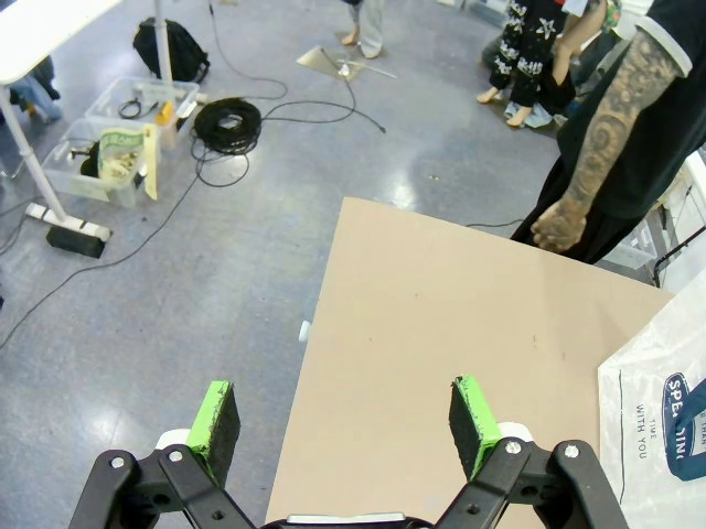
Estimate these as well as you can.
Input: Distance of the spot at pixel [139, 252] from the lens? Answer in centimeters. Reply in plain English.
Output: The range from the camera to the spot at pixel [139, 252] is 152.0 centimeters.
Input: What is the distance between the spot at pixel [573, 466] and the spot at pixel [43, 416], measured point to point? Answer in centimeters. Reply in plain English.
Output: Taking depth into account, the spot at pixel [573, 466] and the spot at pixel [43, 416] are 172.3 centimeters apart.
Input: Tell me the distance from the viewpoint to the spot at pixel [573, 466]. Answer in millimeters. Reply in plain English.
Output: From the viewpoint of this photo, the spot at pixel [573, 466] is 78 millimeters away.
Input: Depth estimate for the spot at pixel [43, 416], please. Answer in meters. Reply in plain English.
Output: Looking through the camera, the spot at pixel [43, 416] is about 1.135 meters away.
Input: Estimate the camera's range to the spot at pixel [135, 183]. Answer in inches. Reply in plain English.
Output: In camera coordinates, the spot at pixel [135, 183] has a depth of 64.7 inches.
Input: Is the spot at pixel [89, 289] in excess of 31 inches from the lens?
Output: Yep
